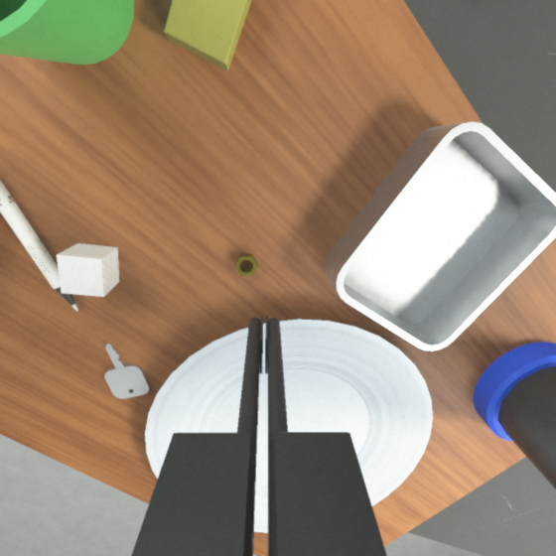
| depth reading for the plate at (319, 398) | 24.9 centimetres |
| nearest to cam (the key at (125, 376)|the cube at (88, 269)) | the cube |
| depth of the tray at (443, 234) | 20.6 centimetres |
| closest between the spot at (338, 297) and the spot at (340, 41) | the spot at (340, 41) |
